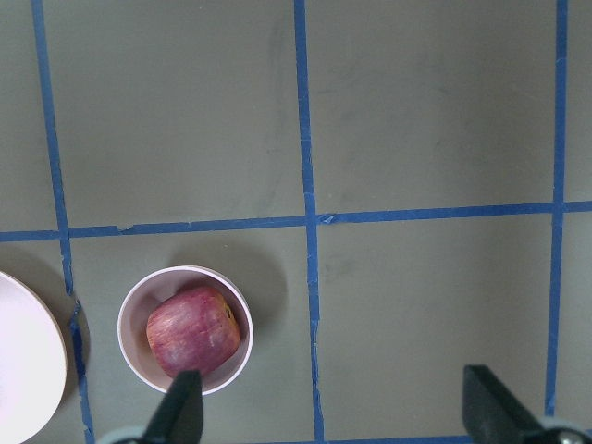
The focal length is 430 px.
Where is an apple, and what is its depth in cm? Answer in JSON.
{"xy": [191, 330], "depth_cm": 35.6}
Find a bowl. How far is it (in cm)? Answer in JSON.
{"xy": [165, 282], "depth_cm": 40.2}
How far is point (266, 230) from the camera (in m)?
0.412
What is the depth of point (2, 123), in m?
0.403
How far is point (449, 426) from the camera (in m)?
0.437
